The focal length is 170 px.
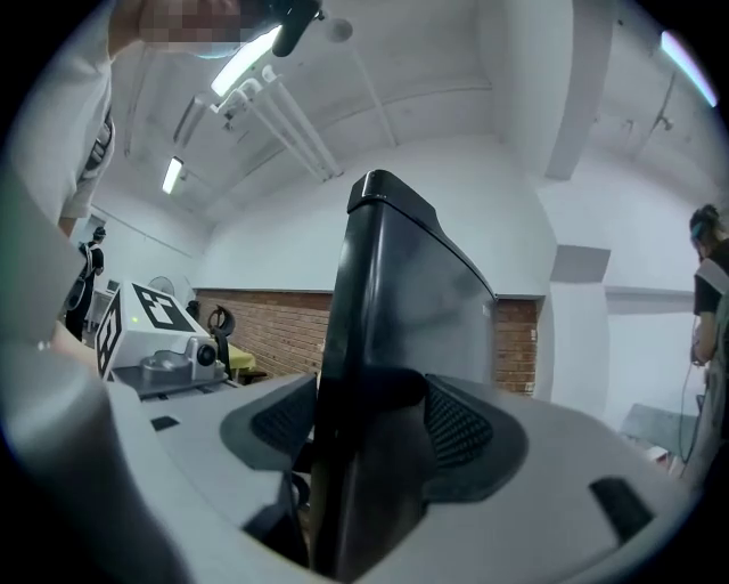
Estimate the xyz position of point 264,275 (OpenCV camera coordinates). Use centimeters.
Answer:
(-115.9, -16.6, 177.5)

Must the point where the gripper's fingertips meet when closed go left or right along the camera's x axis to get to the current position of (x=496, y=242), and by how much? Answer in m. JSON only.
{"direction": "right", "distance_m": 0.827}

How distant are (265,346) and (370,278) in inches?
78.23

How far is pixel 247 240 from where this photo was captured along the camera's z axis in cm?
227.6

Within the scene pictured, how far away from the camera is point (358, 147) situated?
1741 millimetres

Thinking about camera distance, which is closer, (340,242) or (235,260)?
(340,242)

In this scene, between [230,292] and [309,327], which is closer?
[309,327]

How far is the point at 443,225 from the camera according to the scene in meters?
1.110

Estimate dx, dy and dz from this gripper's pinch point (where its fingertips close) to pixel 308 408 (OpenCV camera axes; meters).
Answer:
(-0.024, 0.010, -0.029)

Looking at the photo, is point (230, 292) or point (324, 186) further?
point (230, 292)

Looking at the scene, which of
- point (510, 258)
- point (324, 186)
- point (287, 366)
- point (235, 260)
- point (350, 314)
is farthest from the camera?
point (235, 260)

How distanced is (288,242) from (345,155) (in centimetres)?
132.9

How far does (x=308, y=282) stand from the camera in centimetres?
145.3

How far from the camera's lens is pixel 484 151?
114.7 centimetres

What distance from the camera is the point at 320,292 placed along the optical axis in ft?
4.687

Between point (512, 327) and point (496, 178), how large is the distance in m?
1.143

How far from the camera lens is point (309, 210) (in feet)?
5.886

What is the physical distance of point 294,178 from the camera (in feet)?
7.381

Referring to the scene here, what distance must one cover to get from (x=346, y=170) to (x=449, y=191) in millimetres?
1237

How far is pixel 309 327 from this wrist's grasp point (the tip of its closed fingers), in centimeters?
148.0

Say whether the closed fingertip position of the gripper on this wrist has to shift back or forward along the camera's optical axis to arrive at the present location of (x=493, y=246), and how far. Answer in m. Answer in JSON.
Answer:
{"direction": "forward", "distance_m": 0.822}

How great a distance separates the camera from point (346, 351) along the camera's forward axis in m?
0.083

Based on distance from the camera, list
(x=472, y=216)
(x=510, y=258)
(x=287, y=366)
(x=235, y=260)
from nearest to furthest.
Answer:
(x=510, y=258) < (x=472, y=216) < (x=287, y=366) < (x=235, y=260)

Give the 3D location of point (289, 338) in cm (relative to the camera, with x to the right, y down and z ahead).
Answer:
(-73.8, 45.7, 152.6)

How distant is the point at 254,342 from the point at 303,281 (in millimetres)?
1036

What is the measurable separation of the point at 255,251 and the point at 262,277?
1.800 feet

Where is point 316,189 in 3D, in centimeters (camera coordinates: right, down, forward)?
(-62.8, -122.6, 188.8)
